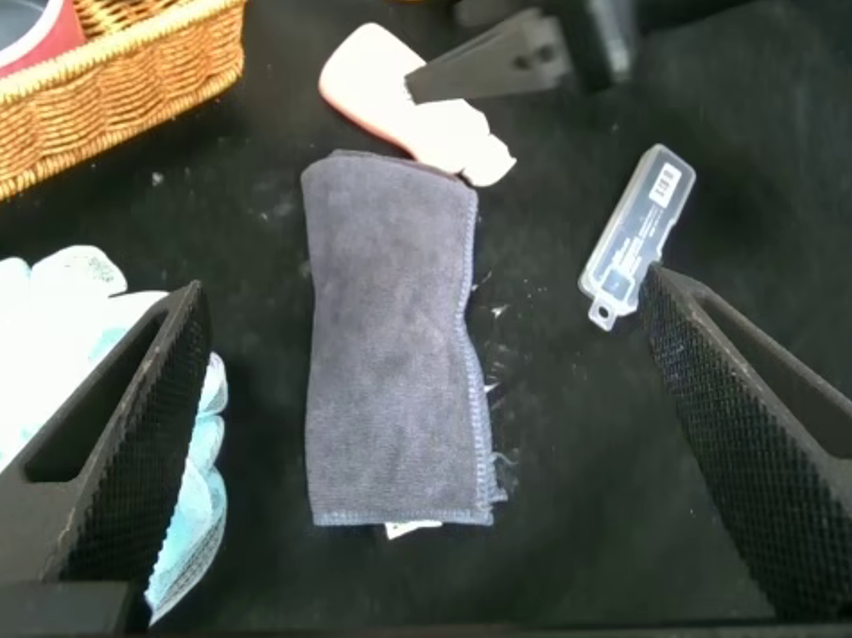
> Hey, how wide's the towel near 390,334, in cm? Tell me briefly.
The real width of the towel near 390,334 is roughly 8 centimetres.
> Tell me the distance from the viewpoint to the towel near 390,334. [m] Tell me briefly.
The towel near 390,334 sits 0.27 metres from the camera.
